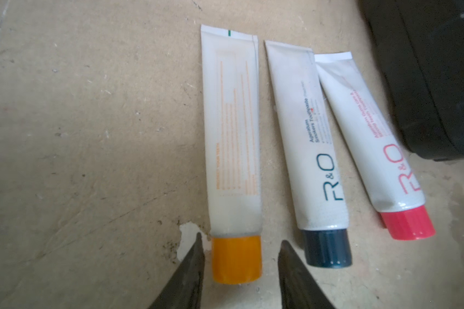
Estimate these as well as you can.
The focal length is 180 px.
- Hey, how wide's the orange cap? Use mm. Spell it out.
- twenty-five millimetres
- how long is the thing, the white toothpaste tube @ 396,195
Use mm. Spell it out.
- one hundred sixty-one millimetres
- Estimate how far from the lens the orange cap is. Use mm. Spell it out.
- ninety-one millimetres
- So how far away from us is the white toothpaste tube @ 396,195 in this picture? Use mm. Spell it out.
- one hundred thirty-two millimetres
